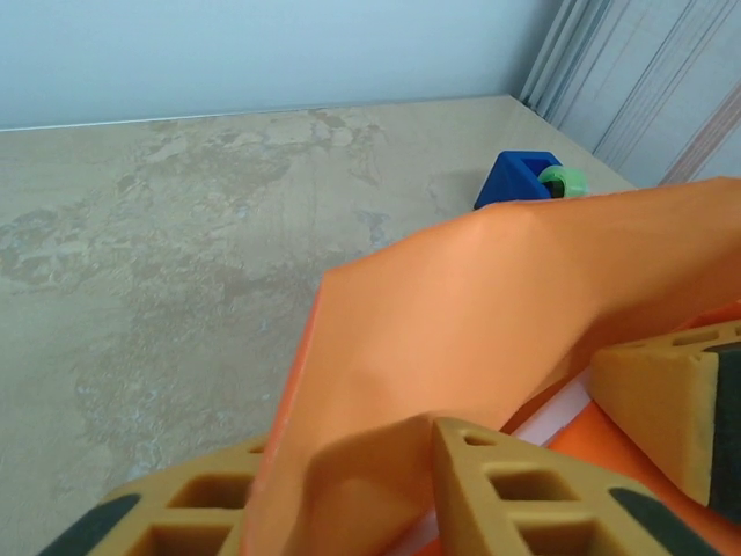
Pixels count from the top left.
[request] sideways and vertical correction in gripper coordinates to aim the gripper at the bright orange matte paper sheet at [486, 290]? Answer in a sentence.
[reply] Shift 1 inch right and 1 inch up.
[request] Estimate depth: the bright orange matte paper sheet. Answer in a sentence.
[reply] That's 4 inches.
